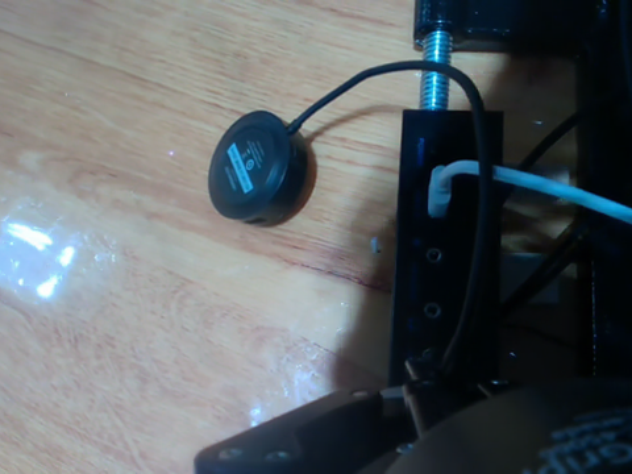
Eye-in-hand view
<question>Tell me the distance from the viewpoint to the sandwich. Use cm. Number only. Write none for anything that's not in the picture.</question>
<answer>none</answer>
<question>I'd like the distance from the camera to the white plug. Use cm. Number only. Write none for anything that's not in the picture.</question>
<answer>21.7</answer>
